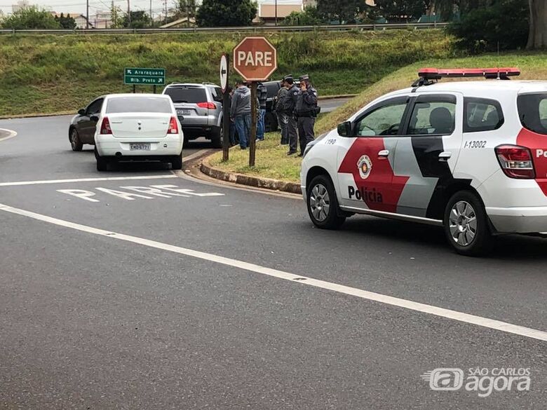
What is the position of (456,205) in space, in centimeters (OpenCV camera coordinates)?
(185, 1, 883)

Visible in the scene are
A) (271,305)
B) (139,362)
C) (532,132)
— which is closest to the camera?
(139,362)

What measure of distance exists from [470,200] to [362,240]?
1.68 m

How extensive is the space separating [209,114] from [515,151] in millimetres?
15804

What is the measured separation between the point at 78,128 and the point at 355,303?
18.0 meters

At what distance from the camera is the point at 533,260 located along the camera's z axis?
8.55 metres

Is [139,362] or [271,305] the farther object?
[271,305]

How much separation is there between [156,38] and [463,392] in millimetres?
62808

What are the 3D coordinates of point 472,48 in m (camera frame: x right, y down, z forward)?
(9.43, -7.45, 41.31)

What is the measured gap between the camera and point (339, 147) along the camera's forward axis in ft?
34.3

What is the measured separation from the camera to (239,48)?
53.9 feet

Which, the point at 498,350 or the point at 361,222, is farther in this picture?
the point at 361,222

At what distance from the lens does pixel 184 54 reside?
61.9 m

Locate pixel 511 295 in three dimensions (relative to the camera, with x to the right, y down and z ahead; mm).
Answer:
(1917, 728, 7016)

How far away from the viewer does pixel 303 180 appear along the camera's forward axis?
11.2 meters

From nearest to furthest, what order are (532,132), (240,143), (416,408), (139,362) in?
(416,408)
(139,362)
(532,132)
(240,143)

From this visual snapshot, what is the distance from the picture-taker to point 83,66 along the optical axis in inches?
2338

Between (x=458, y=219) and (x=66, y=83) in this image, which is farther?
(x=66, y=83)

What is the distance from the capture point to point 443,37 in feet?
208

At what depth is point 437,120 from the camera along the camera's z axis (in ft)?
30.1

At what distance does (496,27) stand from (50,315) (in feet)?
118

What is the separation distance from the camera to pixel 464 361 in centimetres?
527

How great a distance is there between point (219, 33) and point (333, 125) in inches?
1793
